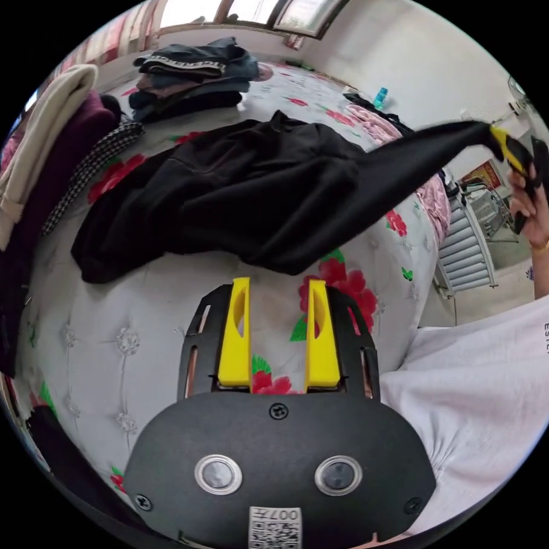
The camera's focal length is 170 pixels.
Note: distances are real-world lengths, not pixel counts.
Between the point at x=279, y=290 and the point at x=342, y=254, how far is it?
11 cm.
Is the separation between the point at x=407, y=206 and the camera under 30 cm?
No.
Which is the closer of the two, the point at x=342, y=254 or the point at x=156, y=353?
The point at x=156, y=353.
